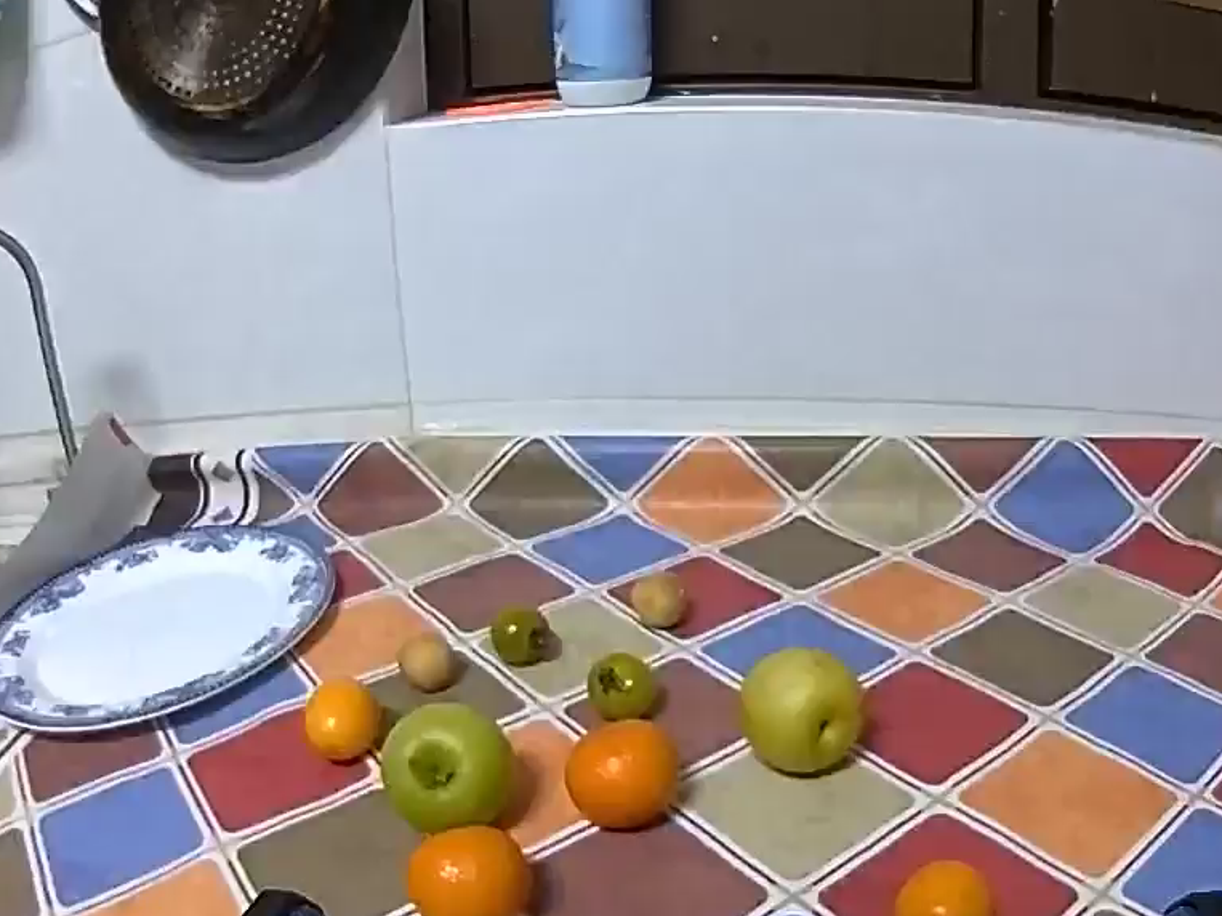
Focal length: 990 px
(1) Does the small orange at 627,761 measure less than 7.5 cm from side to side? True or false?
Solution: True.
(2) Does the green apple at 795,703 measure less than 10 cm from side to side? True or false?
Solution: True.
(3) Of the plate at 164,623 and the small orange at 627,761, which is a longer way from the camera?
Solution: The plate.
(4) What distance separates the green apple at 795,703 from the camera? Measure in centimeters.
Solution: 36.5 cm.
